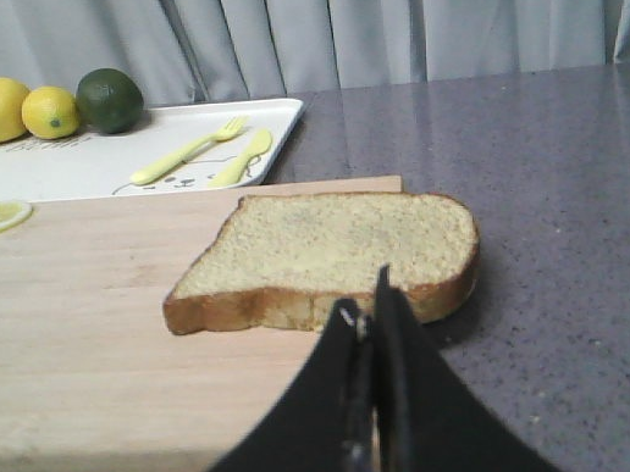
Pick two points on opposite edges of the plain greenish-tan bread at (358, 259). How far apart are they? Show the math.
Physical size ≈ 14.1 cm
Endpoints: (192, 265), (477, 256)
Apparent size = sqrt((477 - 192)^2 + (265 - 256)^2) = 285 px
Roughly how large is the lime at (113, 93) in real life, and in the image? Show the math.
Physical size ≈ 6.5 cm
Endpoints: (93, 124), (126, 75)
Apparent size = sqrt((126 - 93)^2 + (124 - 75)^2) = 59 px
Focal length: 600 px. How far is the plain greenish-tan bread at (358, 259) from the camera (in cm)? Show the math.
Depth = focal length * physical size / apparent size = 600 * 14.1 / 285 = 29.7 cm
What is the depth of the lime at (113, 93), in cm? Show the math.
Depth = focal length * physical size / apparent size = 600 * 6.5 / 59 = 66.1 cm
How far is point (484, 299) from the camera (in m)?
0.31
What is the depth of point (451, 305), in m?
0.27
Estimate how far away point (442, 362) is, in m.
0.09
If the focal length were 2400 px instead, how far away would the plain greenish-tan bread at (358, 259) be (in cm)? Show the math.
Depth = focal length * physical size / apparent size = 2400 * 14.1 / 285 = 118.7 cm
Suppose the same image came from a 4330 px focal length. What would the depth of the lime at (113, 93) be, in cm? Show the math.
Depth = focal length * physical size / apparent size = 4330 * 6.5 / 59 = 477.0 cm
